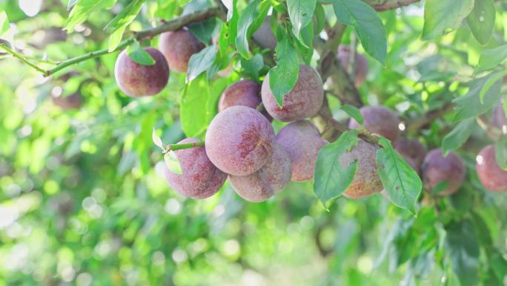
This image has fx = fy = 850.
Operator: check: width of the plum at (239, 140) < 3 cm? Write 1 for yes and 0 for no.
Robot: 0
